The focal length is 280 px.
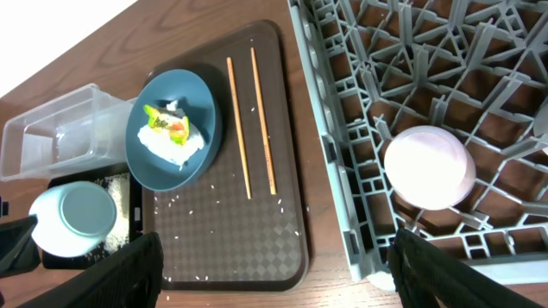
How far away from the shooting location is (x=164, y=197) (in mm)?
494

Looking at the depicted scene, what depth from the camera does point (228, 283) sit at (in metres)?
0.415

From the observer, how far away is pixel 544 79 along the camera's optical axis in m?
0.277

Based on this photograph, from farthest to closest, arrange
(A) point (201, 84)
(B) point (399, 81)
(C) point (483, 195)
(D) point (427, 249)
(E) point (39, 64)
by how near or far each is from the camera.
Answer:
(E) point (39, 64) → (A) point (201, 84) → (B) point (399, 81) → (C) point (483, 195) → (D) point (427, 249)

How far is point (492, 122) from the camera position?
0.981 feet

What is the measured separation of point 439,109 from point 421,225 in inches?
5.24

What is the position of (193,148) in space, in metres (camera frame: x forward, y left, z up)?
(0.457, 0.131, 0.009)

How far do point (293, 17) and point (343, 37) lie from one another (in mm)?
92

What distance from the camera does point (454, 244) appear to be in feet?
0.966

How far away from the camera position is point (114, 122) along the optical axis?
1.624 feet

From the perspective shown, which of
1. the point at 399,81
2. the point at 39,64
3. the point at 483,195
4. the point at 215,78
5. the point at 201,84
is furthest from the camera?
the point at 39,64

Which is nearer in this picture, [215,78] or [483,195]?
[483,195]

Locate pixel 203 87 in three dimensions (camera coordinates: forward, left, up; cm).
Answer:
(44.6, 11.3, 10.6)

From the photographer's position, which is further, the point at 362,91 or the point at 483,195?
the point at 362,91

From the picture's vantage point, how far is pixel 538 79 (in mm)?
283

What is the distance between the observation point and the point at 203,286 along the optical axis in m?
0.433

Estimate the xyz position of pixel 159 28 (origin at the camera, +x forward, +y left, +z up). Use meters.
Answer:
(0.574, 0.238, 0.260)

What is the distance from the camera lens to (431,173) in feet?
0.678

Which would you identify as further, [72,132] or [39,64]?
[39,64]

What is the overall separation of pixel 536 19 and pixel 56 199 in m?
0.634

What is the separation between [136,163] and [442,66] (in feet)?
1.570

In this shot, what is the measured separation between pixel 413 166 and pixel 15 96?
1.089 metres

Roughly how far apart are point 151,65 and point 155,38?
58mm
